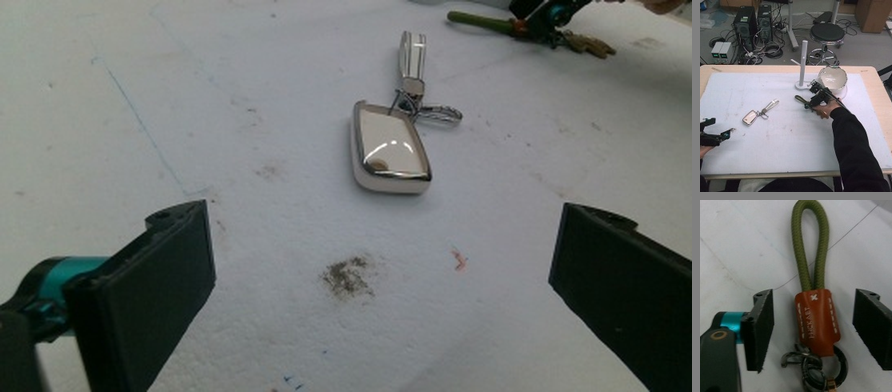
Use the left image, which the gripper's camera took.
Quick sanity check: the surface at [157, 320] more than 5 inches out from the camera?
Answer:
no
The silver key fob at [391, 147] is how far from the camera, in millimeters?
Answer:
Estimated at 197 millimeters.
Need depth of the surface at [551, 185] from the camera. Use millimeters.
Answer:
Maybe 217 millimeters.
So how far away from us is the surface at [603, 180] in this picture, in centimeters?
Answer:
That's 22.8 centimeters.
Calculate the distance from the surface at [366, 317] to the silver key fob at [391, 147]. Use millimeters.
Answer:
Best guess: 94 millimeters.
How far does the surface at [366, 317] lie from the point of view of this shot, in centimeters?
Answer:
It's roughly 14.6 centimeters from the lens.
